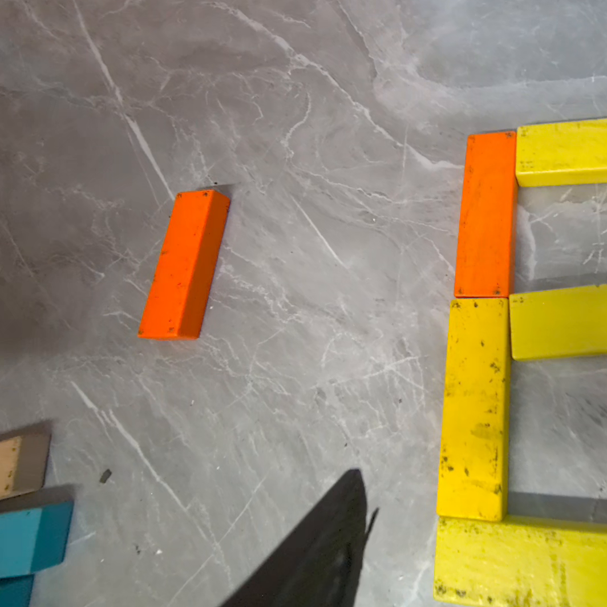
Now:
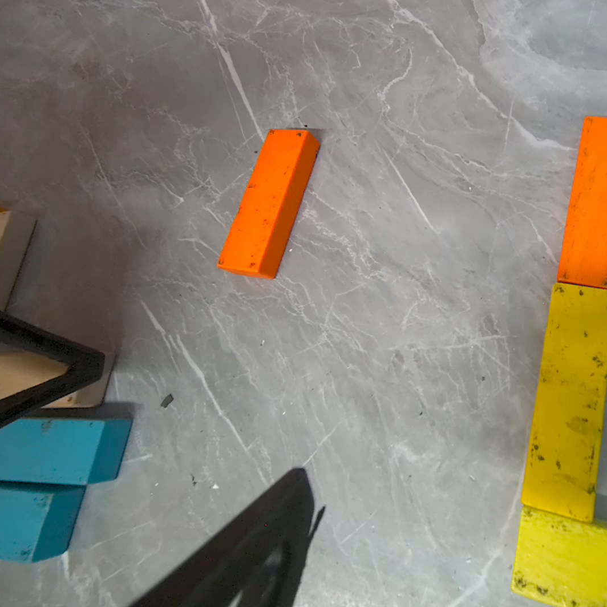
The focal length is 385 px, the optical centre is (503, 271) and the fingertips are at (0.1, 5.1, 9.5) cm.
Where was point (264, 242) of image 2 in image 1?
[180, 305]
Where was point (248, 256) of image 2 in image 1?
[166, 321]
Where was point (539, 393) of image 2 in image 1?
[445, 407]
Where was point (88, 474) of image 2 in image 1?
[30, 563]
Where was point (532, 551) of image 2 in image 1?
[449, 558]
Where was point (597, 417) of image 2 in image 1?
[498, 420]
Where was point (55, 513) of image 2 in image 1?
out of view
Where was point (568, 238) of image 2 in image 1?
[460, 254]
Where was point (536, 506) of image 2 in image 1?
[449, 515]
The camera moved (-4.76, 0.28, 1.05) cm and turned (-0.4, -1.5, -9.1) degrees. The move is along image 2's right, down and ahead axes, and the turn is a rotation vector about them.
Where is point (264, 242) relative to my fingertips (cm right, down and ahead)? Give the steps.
In image 1: (180, 305)
Lens distortion: small
Without the rotation = (180, 305) rotated by (0.4, 1.5, 9.1) degrees = (196, 252)
Disparity in x = 196 - 264 = -68 px
Pixels from centre = 196 - 503 = -307 px
Depth = (focal length * move right - pixels from centre * move ahead) / disparity = (385 * (-4.76) - (-307) * 1.05) / (-68) = (-1832.6 - (-322.35)) / (-68) = -1510.25 / (-68) = 22.2 cm
Right of the camera: about -13.8 cm
Down from the camera: about -1.5 cm
Offset = (right, down, depth) - fingertips = (-13.8, -1.5, 22.2) - (0.1, 5.1, 9.5) = (-13.9, -6.6, 12.7) cm
Would closing now pinch that exact spot? no
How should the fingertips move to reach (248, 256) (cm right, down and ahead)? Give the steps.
In image 1: (166, 321)
Lens distortion: small
Without the rotation = (166, 321) rotated by (0.4, 1.5, 9.1) degrees = (180, 265)
Disparity in x = 180 - 248 = -68 px
Pixels from centre = 180 - 503 = -323 px
Depth = (focal length * move right - pixels from centre * move ahead) / disparity = (385 * (-4.76) - (-323) * 1.05) / (-68) = (-1832.6 - (-339.15)) / (-68) = -1493.45 / (-68) = 22.0 cm
Right of the camera = (x - centre x) * depth / focal length = (248 - 503) * 22.0 / 385 = -14.6 cm
Down from the camera = (y - centre y) * depth / focal length = (256 - 271) * 22.0 / 385 = -0.9 cm
Offset = (right, down, depth) - fingertips = (-14.6, -0.9, 22.0) - (0.1, 5.1, 9.5) = (-14.7, -6.0, 12.5) cm
Would closing now pinch that exact spot? no
